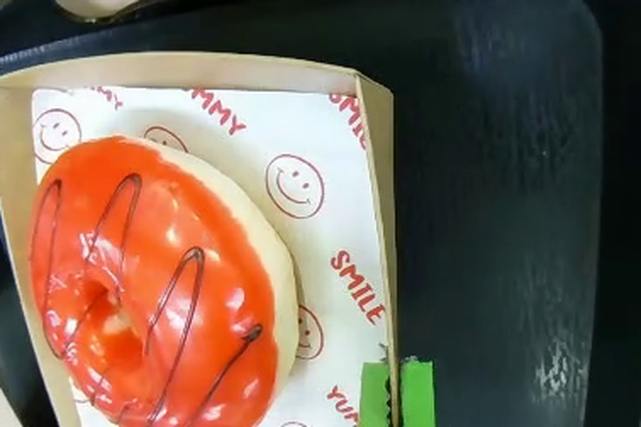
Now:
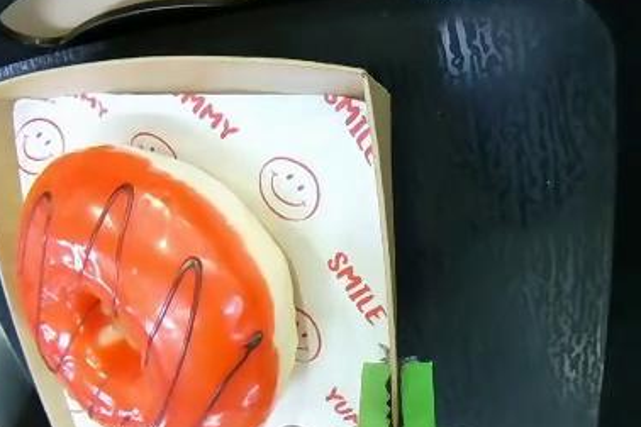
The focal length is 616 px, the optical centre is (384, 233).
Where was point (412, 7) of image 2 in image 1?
[428, 0]
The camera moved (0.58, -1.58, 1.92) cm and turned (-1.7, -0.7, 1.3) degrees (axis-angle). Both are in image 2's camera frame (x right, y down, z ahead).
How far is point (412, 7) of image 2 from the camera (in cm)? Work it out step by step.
Match in image 1: (428, 0)
Lens distortion: too large to triangulate
Depth: about 14.2 cm
